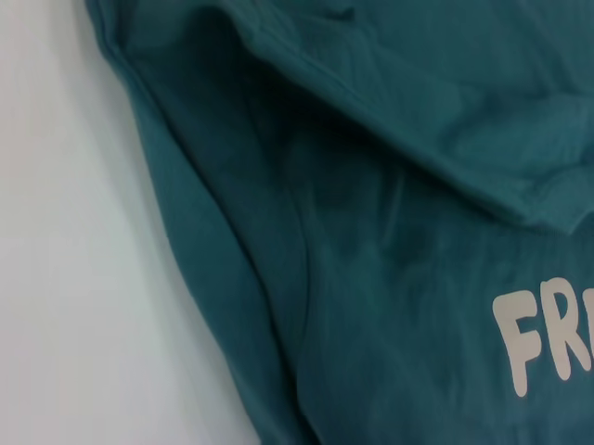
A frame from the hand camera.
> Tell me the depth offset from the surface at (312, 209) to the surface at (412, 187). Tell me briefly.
Something like 0.040 m.
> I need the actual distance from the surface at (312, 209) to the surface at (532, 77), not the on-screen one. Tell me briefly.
0.200 m
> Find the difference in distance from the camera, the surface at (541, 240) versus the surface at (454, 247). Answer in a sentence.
It's 0.040 m deeper.
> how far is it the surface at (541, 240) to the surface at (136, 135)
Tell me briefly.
approx 0.218 m
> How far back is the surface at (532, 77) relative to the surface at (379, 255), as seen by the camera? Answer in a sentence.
The surface at (532, 77) is farther by 0.105 m.
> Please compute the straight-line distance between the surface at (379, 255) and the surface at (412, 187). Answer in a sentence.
The distance is about 0.042 m.
